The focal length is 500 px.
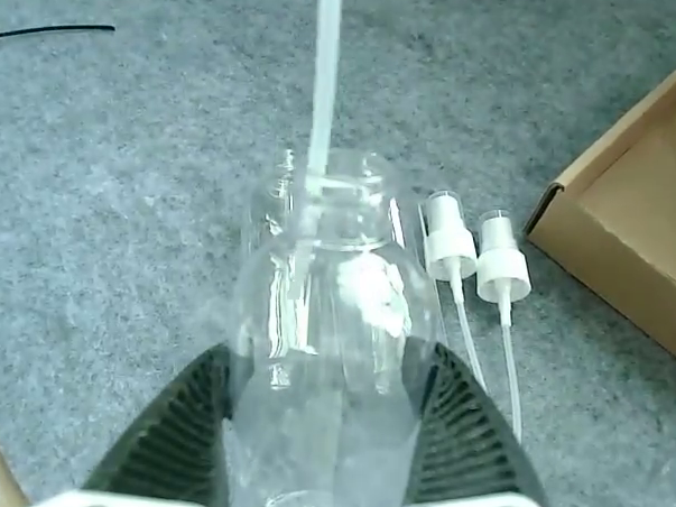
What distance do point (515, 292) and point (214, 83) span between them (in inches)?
8.34

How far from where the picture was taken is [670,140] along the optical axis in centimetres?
28.5

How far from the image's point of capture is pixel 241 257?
24.6cm

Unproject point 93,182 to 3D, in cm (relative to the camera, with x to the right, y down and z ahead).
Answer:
(-12.8, -3.7, 26.7)

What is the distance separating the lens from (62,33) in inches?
13.03

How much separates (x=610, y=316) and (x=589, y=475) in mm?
72

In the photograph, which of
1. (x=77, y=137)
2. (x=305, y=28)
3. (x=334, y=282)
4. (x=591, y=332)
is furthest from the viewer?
(x=305, y=28)

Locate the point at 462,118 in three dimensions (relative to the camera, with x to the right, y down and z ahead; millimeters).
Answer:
(73, -79, 295)

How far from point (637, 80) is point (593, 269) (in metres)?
0.16

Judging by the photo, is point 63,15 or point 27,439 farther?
point 63,15

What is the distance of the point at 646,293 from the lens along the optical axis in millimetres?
210

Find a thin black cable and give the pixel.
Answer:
(40, 29)

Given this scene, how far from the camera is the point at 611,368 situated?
22.0 centimetres

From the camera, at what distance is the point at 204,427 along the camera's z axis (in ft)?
0.31

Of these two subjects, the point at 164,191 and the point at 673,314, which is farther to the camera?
the point at 164,191

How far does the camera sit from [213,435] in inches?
3.71

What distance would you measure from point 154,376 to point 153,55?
208 mm

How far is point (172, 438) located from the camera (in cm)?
8.9
